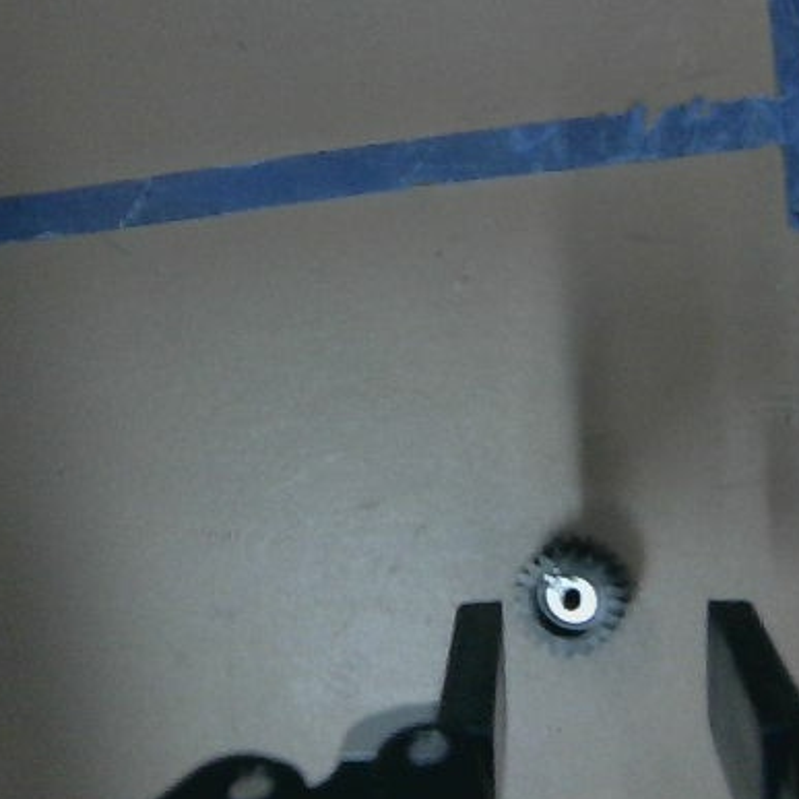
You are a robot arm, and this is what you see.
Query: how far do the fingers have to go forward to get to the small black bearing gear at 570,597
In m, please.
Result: 0.033
